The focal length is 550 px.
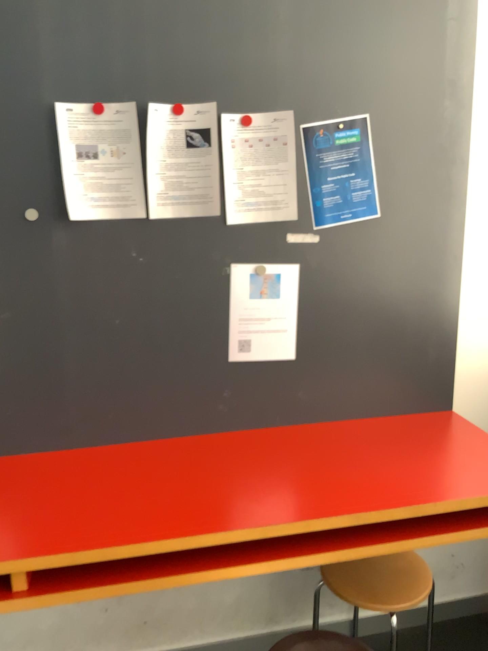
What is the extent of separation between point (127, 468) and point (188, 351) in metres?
0.37

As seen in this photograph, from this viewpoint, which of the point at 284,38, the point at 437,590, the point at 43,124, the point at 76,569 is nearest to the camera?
the point at 76,569

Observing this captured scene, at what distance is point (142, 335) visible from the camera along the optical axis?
1585 millimetres

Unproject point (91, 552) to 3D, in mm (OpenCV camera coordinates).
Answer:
(-319, 491, 1154)

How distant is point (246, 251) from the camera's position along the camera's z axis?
1610 mm

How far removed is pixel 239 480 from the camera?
1.41 meters

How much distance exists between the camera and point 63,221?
1.48m

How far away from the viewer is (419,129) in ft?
5.38

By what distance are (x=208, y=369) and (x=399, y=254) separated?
2.26 feet

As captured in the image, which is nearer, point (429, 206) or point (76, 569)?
point (76, 569)

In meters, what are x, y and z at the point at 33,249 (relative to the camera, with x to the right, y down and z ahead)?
(-0.57, -0.19, 1.48)

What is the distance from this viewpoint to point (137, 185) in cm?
150

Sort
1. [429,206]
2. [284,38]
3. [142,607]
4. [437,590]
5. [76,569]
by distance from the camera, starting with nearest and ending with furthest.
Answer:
[76,569], [284,38], [429,206], [142,607], [437,590]

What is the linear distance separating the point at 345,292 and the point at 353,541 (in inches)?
28.7

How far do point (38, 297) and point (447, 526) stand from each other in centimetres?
123

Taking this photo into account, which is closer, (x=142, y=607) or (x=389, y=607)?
(x=389, y=607)

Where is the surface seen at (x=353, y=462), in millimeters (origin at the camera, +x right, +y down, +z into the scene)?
(303, 396, 1503)

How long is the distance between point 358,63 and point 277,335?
82 cm

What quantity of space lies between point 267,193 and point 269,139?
15cm

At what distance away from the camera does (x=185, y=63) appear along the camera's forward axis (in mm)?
1466

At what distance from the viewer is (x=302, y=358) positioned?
67.1 inches

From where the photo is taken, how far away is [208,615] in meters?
1.87
